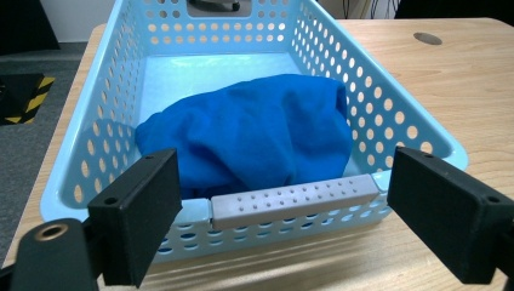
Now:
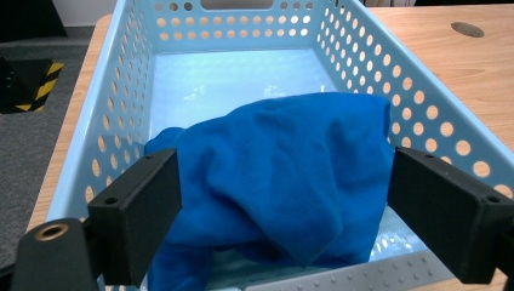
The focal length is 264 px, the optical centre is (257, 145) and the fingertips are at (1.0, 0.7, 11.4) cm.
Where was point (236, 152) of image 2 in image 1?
[211, 117]
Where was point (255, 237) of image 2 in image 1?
[226, 180]
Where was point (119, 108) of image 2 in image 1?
[112, 102]
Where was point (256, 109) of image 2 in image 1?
[229, 87]
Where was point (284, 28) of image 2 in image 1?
[262, 34]
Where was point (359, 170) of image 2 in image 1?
[315, 135]
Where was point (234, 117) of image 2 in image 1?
[211, 93]
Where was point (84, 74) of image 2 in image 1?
[80, 73]
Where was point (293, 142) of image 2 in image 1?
[257, 107]
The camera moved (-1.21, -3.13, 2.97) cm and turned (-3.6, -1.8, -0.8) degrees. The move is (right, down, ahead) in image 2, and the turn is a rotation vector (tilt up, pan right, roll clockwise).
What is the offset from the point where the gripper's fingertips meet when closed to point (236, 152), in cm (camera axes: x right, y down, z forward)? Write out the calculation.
Match in image 1: (211, 117)
Lens distortion: small
Corrected for the turn = (211, 117) rotated by (3.6, 1.8, 0.8) degrees = (220, 100)
Shift in y = 100 - 152 = -52 px
Pixels from centre = 100 - 145 = -45 px
Depth = (focal length · move down - pixels from centre · move ahead) / shift = (264 · (-3.13) - (-45) · 2.97) / (-52) = (-826.32 - (-133.65)) / (-52) = -692.67 / (-52) = 13.3 cm
Right of the camera = (x - centre x) · depth / focal length = (236 - 257) · 13.3 / 264 = -1.1 cm
Down from the camera = (y - centre y) · depth / focal length = (152 - 145) · 13.3 / 264 = 0.4 cm
From the fingertips = (right, down, depth) - fingertips = (-1.1, 0.4, 13.3) - (1.0, 0.7, 11.4) = (-2.1, -0.3, 1.9) cm
Would closing now pinch that exact spot? no
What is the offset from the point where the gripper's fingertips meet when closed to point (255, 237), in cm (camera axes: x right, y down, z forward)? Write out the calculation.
Match in image 1: (226, 180)
Lens distortion: small
Corrected for the turn = (226, 180) rotated by (3.6, 1.8, 0.8) degrees = (234, 163)
Shift in y = 163 - 237 = -74 px
Pixels from centre = 163 - 145 = 18 px
Depth = (focal length · move down - pixels from centre · move ahead) / shift = (264 · (-3.13) - 18 · 2.97) / (-74) = (-826.32 - 53.46) / (-74) = -879.78 / (-74) = 11.9 cm
Right of the camera = (x - centre x) · depth / focal length = (255 - 257) · 11.9 / 264 = -0.1 cm
Down from the camera = (y - centre y) · depth / focal length = (237 - 145) · 11.9 / 264 = 4.1 cm
From the fingertips = (right, down, depth) - fingertips = (-0.1, 4.1, 11.9) - (1.0, 0.7, 11.4) = (-1.1, 3.4, 0.5) cm
Would closing now pinch that exact spot? no
